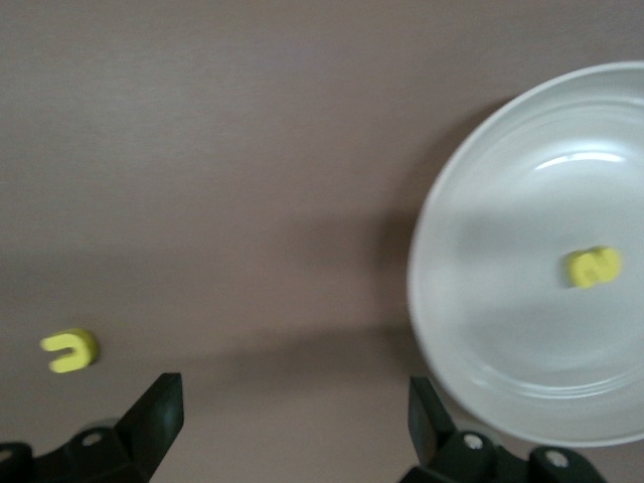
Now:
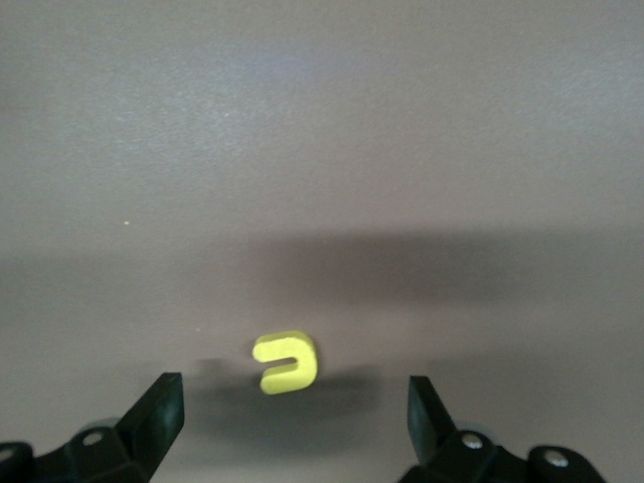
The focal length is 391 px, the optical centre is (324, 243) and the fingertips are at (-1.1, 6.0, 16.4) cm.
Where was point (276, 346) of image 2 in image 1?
[58, 340]
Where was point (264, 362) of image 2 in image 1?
[52, 351]
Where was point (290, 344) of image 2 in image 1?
[67, 338]
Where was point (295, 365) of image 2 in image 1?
[73, 353]
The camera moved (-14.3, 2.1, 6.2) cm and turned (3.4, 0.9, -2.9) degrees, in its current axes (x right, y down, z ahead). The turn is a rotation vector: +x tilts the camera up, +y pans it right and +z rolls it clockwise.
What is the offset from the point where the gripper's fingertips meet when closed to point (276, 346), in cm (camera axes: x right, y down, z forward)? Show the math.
Match in image 1: (58, 340)
Lens distortion: small
Without the rotation = (58, 340) rotated by (-3.4, -0.9, 2.9) degrees = (39, 352)
Disparity in x = 39 - 276 = -237 px
Pixels from centre = 39 - 324 = -285 px
Depth = (focal length * move right - pixels from centre * move ahead) / disparity = (391 * (-14.3) - (-285) * 6.2) / (-237) = (-5591.3 - (-1767)) / (-237) = -3824.3 / (-237) = 16.1 cm
Right of the camera = (x - centre x) * depth / focal length = (276 - 324) * 16.1 / 391 = -2.0 cm
Down from the camera = (y - centre y) * depth / focal length = (346 - 243) * 16.1 / 391 = 4.2 cm
Offset = (right, down, depth) - fingertips = (-2.0, 4.2, 16.1) - (-1.1, 6.0, 16.4) = (-0.9, -1.8, -0.3) cm
Would the fingertips close on that exact spot? maybe
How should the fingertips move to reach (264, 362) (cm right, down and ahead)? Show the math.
Match in image 1: (52, 351)
Lens distortion: small
Without the rotation = (52, 351) rotated by (-3.4, -0.9, 2.9) degrees = (32, 363)
Disparity in x = 32 - 264 = -232 px
Pixels from centre = 32 - 324 = -292 px
Depth = (focal length * move right - pixels from centre * move ahead) / disparity = (391 * (-14.3) - (-292) * 6.2) / (-232) = (-5591.3 - (-1810.4)) / (-232) = -3780.9 / (-232) = 16.3 cm
Right of the camera = (x - centre x) * depth / focal length = (264 - 324) * 16.3 / 391 = -2.5 cm
Down from the camera = (y - centre y) * depth / focal length = (362 - 243) * 16.3 / 391 = 5.0 cm
Offset = (right, down, depth) - fingertips = (-2.5, 5.0, 16.3) - (-1.1, 6.0, 16.4) = (-1.4, -1.0, -0.1) cm
Would the fingertips close on that exact spot? yes
